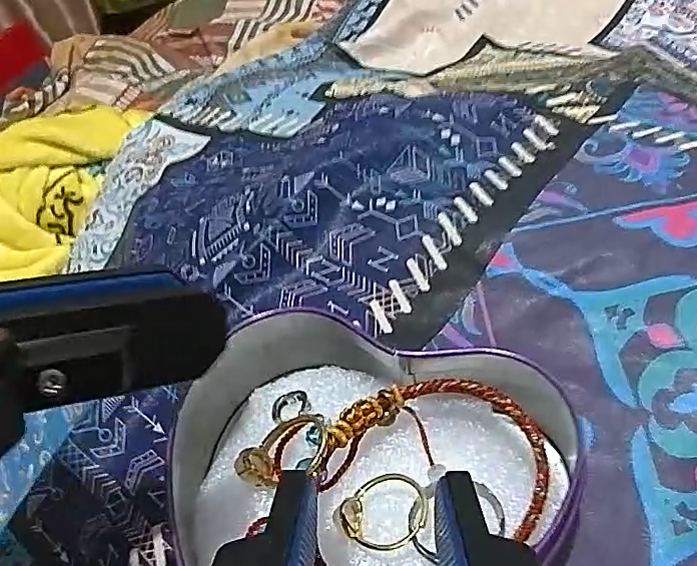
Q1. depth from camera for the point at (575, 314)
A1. 0.179 m

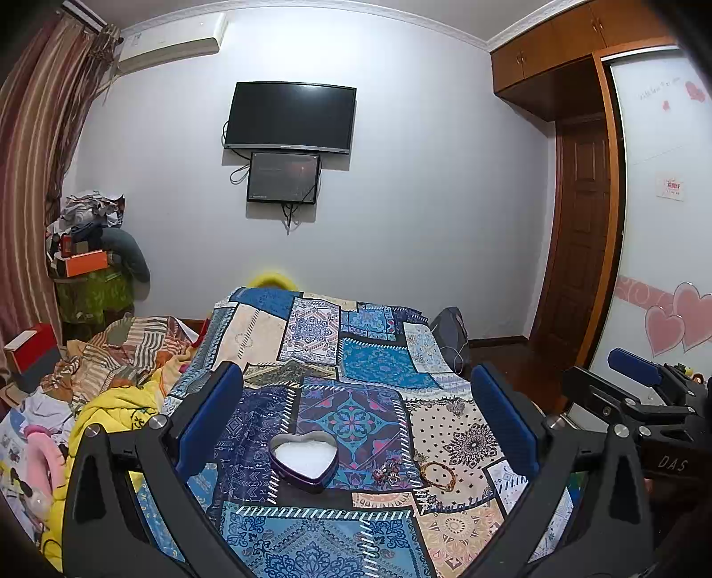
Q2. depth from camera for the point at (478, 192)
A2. 1.681 m

